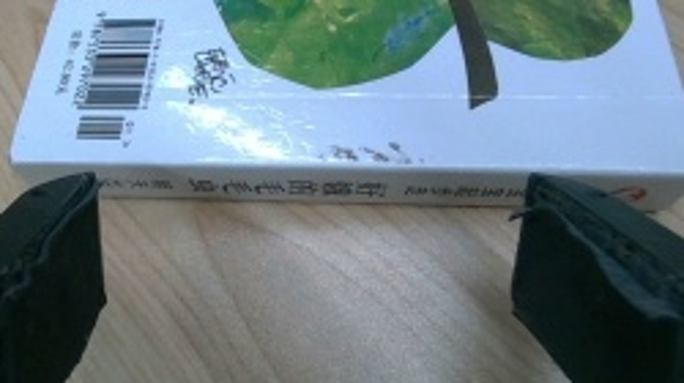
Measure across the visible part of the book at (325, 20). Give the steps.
Real size ≈ 12.9 cm
Edge pixels: (49, 17), (662, 25)
Apparent size = √((662 - 49)² + (25 - 17)²) = 613 px
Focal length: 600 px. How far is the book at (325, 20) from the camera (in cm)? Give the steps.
Distance from the camera = focal length × real size / apparent size = 600 × 12.9 / 613 = 12.6 cm
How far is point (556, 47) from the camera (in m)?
0.115
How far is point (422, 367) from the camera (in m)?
0.108
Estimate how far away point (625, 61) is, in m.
0.112
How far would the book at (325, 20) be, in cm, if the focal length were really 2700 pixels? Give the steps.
Distance from the camera = focal length × real size / apparent size = 2700 × 12.9 / 613 = 56.8 cm
